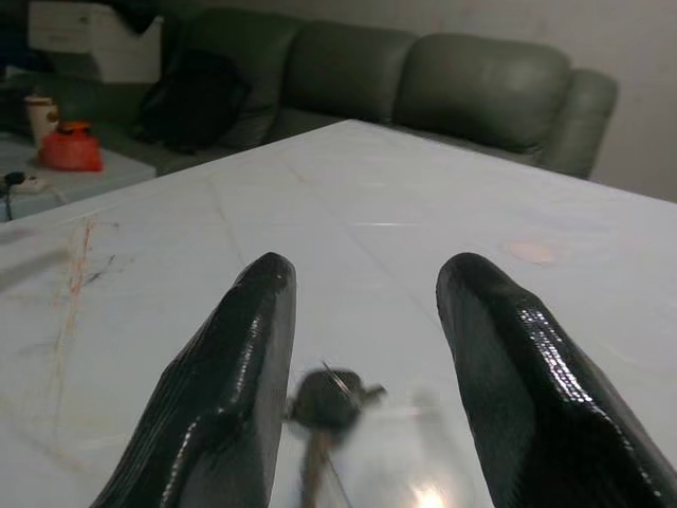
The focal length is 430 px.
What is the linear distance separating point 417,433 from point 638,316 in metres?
0.246

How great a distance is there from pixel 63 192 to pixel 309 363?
1040 millimetres

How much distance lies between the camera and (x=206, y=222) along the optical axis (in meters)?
0.388

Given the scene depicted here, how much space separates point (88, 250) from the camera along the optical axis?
321 mm

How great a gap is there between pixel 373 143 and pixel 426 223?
391 millimetres

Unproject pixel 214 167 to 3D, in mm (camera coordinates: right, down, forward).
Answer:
(-150, -100, 521)

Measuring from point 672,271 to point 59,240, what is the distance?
56.2 cm

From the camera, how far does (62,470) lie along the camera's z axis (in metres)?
0.175

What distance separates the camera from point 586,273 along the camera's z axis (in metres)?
0.401

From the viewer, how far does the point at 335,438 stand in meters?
0.203

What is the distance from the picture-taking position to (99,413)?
200 millimetres

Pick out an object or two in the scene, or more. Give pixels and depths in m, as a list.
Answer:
- keys (322, 407): 0.203 m

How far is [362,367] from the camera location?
0.811ft

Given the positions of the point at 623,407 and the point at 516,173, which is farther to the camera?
the point at 516,173

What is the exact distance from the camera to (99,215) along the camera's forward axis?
374 millimetres

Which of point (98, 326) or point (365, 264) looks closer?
point (98, 326)

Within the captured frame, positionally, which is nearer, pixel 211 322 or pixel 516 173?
pixel 211 322

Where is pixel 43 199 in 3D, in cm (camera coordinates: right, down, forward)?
(-68.4, -11.7, 99.4)
